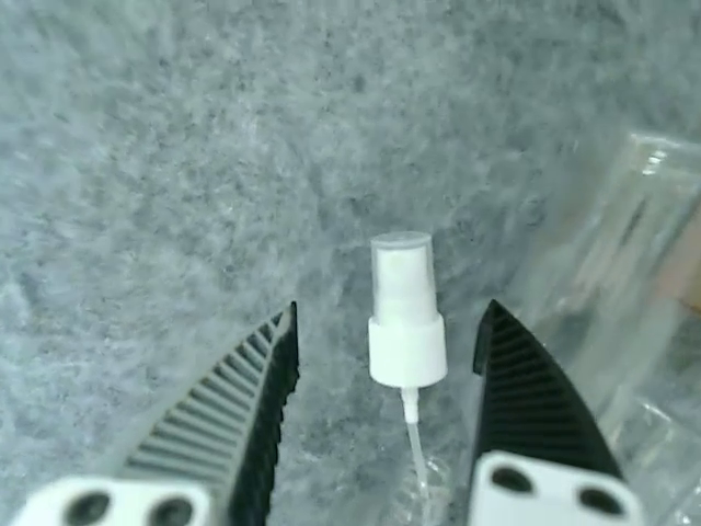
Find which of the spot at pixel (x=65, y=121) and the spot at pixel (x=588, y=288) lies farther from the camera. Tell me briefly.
Probably the spot at pixel (x=588, y=288).
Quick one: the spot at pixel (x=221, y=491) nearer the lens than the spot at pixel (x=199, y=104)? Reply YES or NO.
YES
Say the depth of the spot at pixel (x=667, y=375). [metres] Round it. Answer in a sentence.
The spot at pixel (x=667, y=375) sits about 0.17 metres away.
